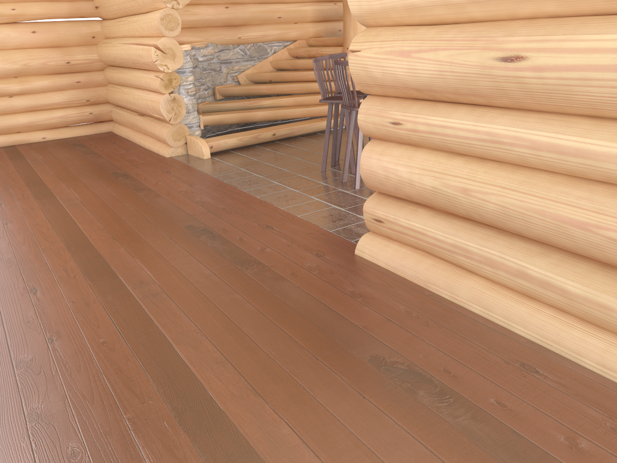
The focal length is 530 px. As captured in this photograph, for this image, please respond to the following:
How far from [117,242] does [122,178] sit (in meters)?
2.30

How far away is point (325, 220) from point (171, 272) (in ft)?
4.98

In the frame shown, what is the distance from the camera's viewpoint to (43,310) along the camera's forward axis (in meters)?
3.54

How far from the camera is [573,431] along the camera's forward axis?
2261mm

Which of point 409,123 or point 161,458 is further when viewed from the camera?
point 409,123

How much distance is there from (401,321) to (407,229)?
2.49ft

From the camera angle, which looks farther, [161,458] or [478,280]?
[478,280]

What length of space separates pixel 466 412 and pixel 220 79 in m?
7.88

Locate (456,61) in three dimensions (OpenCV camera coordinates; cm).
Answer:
(82, -94, 295)

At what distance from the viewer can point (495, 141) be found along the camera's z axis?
290 cm

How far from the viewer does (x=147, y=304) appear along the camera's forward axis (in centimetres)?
354

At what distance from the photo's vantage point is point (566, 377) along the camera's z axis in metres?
2.60

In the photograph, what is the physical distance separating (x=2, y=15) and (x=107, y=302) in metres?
7.45

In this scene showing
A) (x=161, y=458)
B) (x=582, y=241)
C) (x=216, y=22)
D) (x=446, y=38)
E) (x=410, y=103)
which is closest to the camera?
(x=161, y=458)

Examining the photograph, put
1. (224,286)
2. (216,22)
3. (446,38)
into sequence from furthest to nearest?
(216,22) → (224,286) → (446,38)

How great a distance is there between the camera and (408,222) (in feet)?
12.0

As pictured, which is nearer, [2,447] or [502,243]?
[2,447]

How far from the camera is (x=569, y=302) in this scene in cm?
275

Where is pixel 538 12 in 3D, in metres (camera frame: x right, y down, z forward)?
(1.15, -1.09, 2.67)

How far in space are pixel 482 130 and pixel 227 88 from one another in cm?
676

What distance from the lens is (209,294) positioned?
11.9 feet

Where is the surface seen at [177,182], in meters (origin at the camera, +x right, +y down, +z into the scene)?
(-1.56, -0.58, 6.37)

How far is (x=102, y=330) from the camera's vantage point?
3249 millimetres
